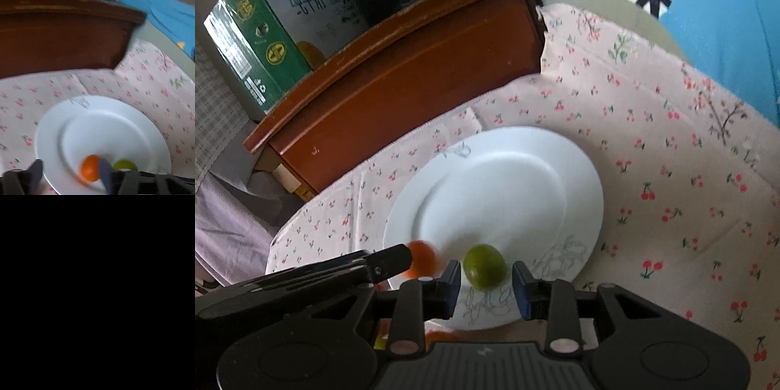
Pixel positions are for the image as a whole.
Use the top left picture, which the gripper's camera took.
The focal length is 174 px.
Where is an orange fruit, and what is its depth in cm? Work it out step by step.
Position in the image: (90, 171)
Endpoints: (88, 182), (90, 155)
Apparent span = √((90 - 88)² + (182 - 155)²) = 27 px
Actual span ≈ 3.3 cm
Depth = focal length · actual span / apparent span = 174 · 3.3 / 27 = 21.3 cm
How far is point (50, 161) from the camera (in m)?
0.207
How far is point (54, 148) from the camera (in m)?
0.224
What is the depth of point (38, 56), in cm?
31.5
